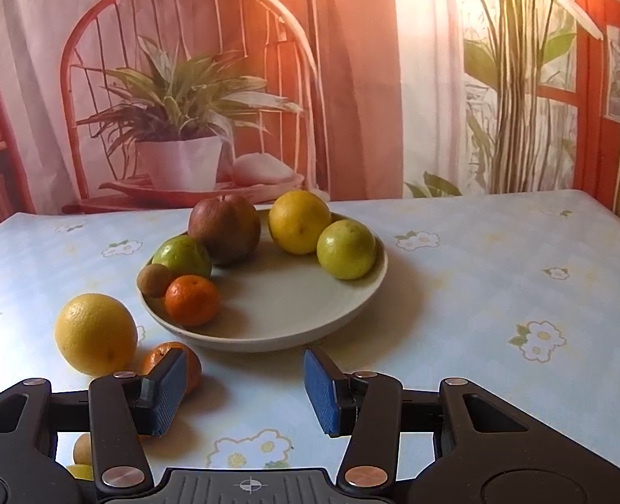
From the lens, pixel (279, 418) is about 22.2cm away.
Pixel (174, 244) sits 31.4cm from the camera.
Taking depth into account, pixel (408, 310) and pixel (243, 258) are 14.9cm apart.
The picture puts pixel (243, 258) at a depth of 36.0cm.
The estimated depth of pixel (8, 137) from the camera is 57.4cm.
